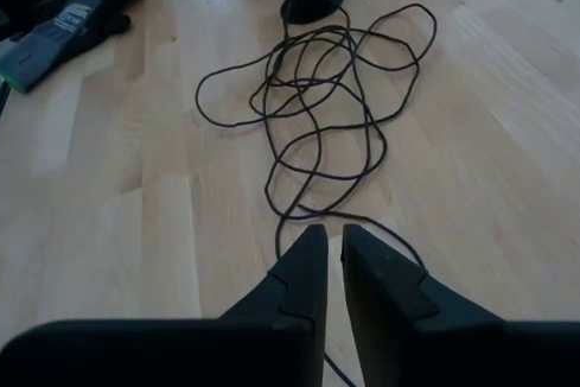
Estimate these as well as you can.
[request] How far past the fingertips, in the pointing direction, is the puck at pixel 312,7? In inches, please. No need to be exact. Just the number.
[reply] 13
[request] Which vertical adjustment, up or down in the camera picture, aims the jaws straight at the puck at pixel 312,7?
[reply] up
